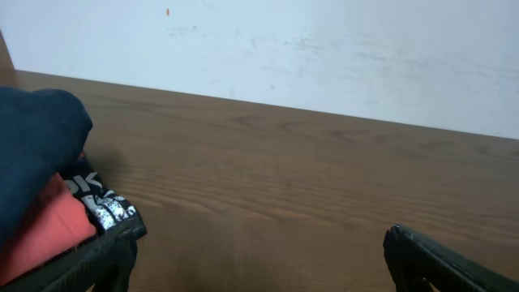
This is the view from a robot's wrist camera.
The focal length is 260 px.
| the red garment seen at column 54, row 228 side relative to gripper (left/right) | left |
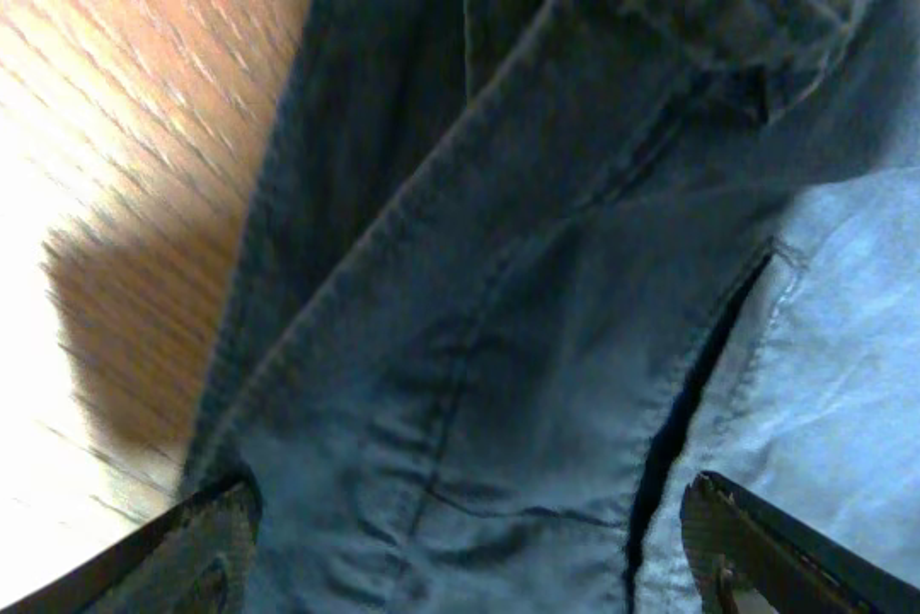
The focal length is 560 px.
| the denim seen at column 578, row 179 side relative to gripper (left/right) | right |
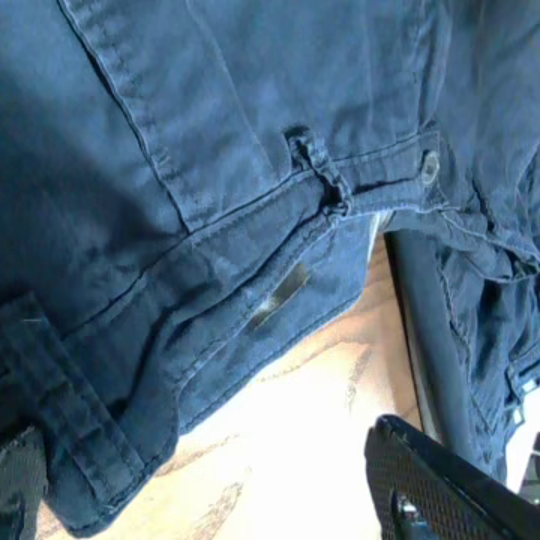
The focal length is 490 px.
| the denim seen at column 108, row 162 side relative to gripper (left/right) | left |
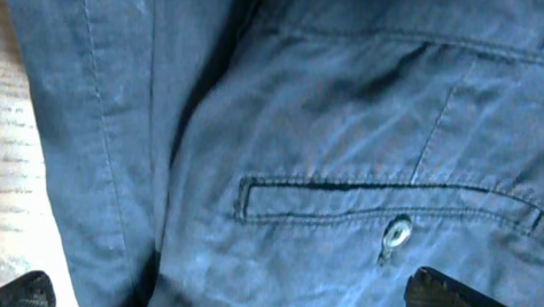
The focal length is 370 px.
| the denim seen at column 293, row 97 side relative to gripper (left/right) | right |
